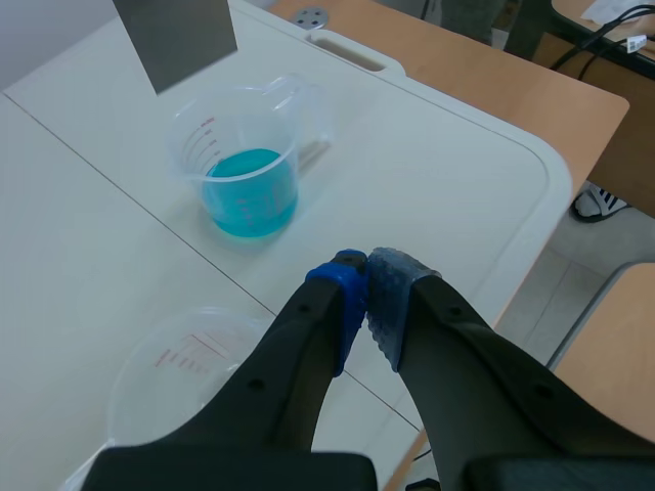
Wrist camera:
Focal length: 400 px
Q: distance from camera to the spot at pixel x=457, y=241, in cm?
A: 32.3 centimeters.
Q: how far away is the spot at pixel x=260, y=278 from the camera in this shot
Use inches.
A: 12.7 inches.
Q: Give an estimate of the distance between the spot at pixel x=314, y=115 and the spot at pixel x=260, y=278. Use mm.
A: 172 millimeters.
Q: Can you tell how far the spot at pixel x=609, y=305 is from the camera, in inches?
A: 19.5 inches.
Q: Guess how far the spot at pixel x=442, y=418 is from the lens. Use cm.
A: 8.9 centimeters.
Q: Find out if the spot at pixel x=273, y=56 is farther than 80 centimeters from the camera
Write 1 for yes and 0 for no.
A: 0
